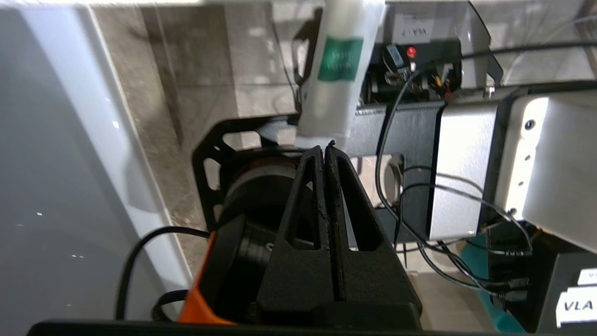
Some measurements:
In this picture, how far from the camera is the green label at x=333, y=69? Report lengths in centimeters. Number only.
19.5
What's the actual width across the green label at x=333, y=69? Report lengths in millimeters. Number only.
24
